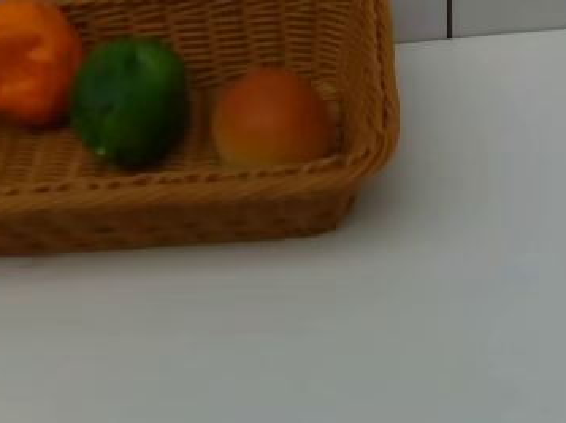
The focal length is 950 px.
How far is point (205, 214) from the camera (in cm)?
50.3
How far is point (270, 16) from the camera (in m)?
0.589
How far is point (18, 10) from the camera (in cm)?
55.7
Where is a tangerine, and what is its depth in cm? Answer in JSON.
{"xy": [21, 56], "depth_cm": 56.2}
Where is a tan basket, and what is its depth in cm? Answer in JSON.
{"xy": [116, 209], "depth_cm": 48.3}
